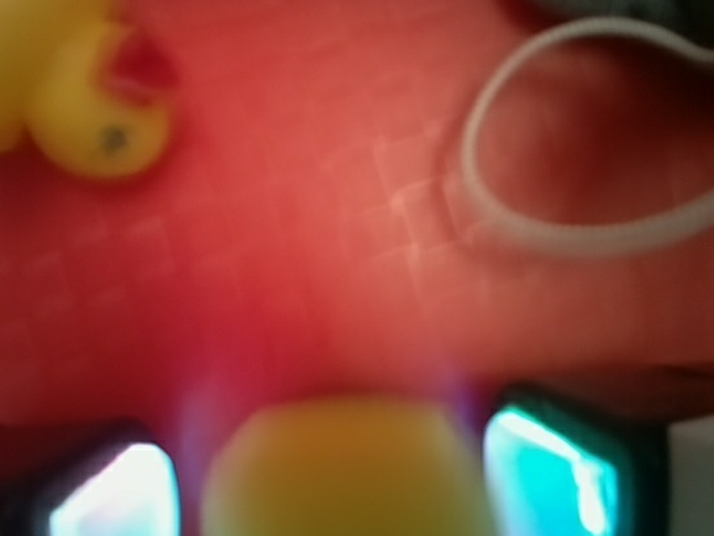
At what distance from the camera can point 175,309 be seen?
65mm

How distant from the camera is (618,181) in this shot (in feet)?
0.23

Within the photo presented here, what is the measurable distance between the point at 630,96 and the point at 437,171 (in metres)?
0.04

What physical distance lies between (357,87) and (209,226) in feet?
0.11

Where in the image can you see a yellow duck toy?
(53,79)

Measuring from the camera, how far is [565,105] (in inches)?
2.83

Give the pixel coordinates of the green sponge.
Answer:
(341,507)

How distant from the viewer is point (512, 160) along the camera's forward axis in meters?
0.07

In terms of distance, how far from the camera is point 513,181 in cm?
7.0

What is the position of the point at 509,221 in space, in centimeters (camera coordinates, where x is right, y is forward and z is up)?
(2.4, 7.0, 0.7)

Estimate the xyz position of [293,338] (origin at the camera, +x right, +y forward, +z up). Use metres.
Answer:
(-0.010, 0.066, -0.011)

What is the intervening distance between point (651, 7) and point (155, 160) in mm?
85

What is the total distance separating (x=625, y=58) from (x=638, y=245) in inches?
1.26

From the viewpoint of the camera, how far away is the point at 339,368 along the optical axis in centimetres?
6.6

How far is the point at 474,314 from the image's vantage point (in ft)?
0.22

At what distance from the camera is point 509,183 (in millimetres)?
70
